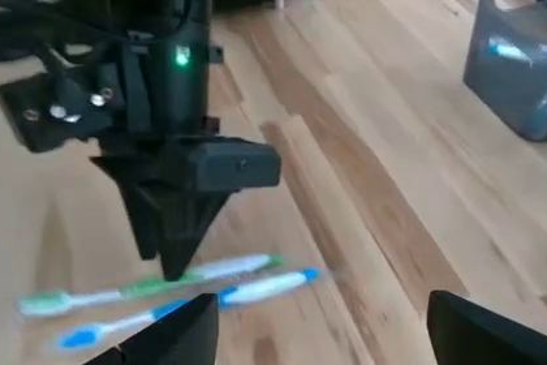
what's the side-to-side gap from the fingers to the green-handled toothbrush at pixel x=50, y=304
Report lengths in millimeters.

190 millimeters to the left or so.

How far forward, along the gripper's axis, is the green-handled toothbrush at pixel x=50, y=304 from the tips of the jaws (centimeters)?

That'd be 17.8 centimeters.

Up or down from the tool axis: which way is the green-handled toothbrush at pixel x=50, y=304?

It's down in the gripper's frame.

